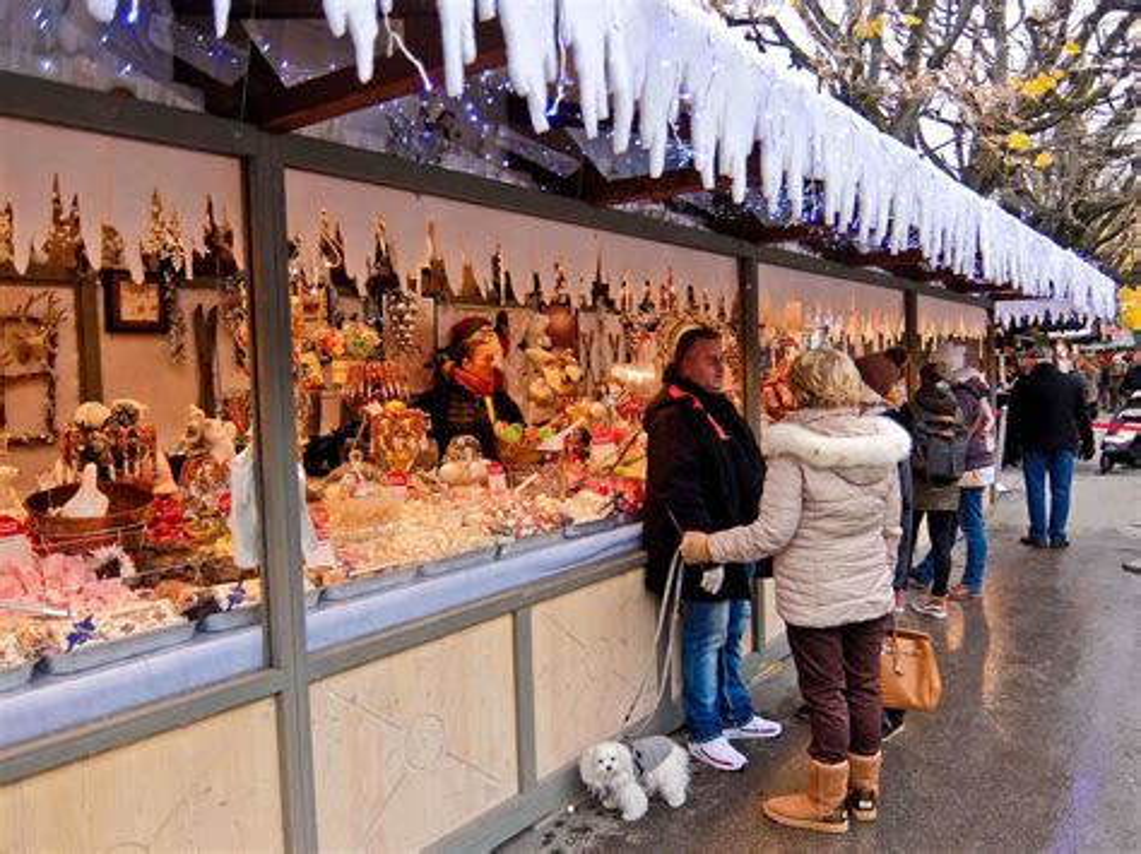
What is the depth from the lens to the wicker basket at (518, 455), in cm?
471.9
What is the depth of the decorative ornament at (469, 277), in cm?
609.4
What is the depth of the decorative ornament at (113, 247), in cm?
424.2
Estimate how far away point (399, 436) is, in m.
4.098
